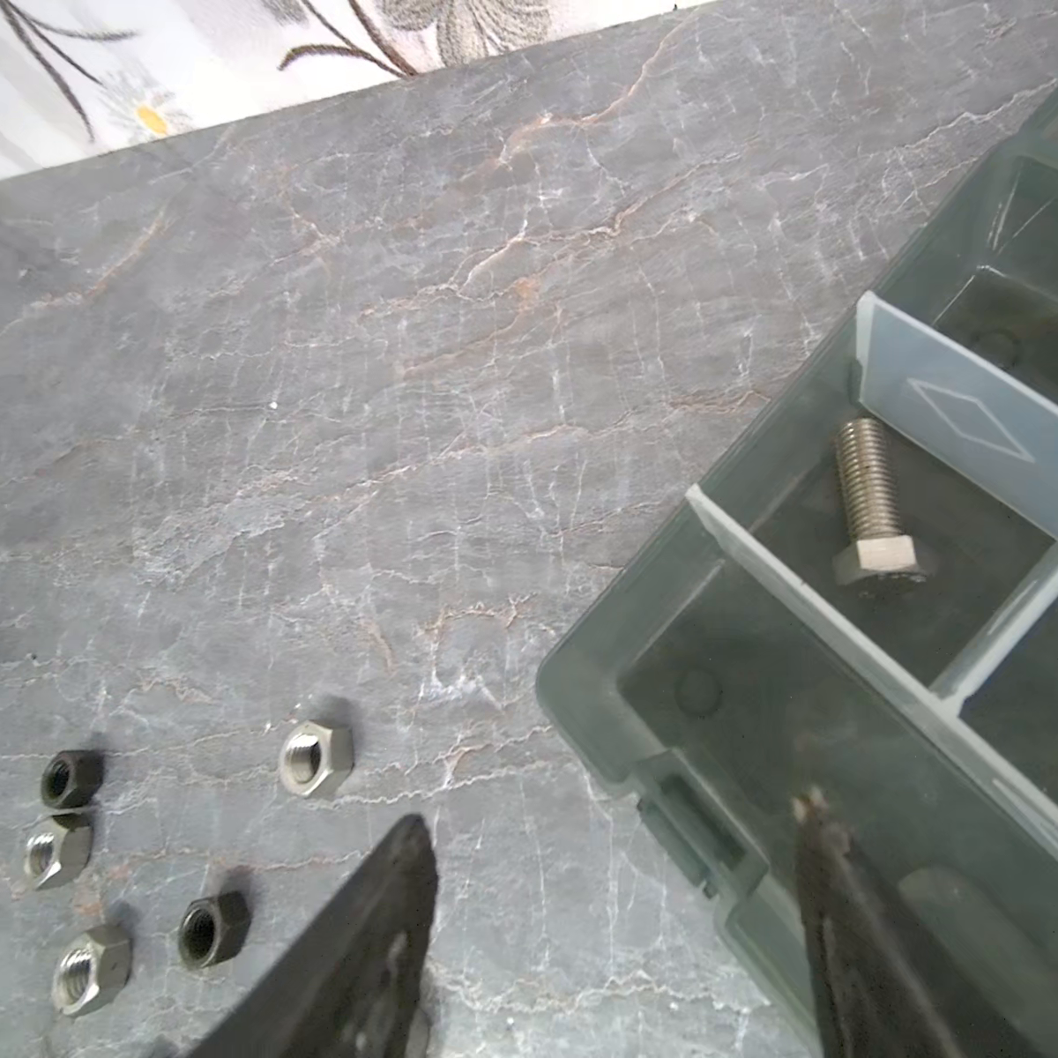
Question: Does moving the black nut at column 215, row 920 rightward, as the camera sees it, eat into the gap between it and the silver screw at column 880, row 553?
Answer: Yes

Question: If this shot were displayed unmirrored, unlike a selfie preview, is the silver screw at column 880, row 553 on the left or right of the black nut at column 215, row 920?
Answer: Right

